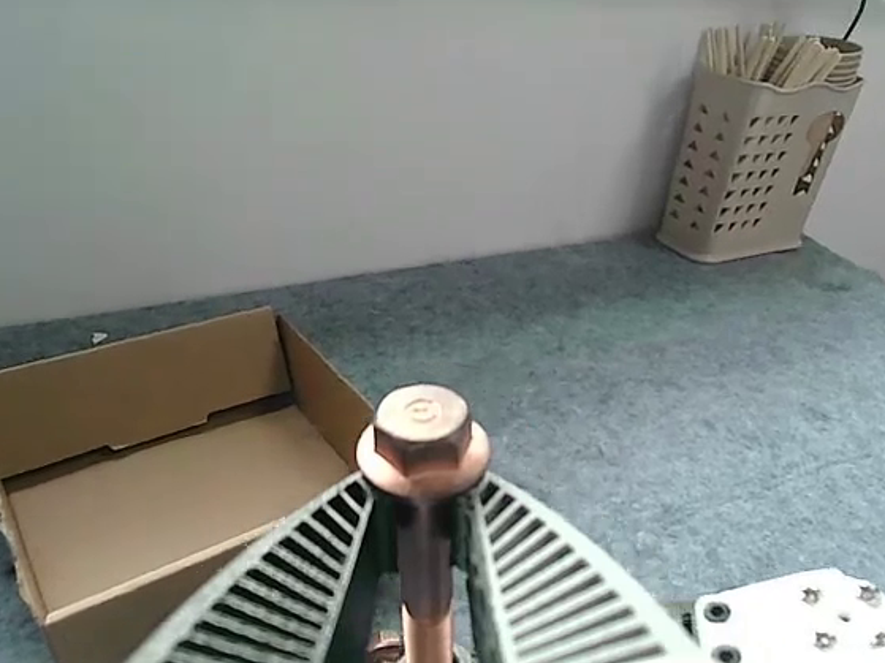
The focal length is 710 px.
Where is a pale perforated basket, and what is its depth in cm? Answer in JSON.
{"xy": [760, 143], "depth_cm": 60.5}
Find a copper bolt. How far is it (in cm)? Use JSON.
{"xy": [423, 451], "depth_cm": 11.1}
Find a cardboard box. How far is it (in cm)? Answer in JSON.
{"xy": [141, 456], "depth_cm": 36.6}
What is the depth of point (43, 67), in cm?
39.2
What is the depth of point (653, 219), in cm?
69.5
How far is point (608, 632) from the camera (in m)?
0.087
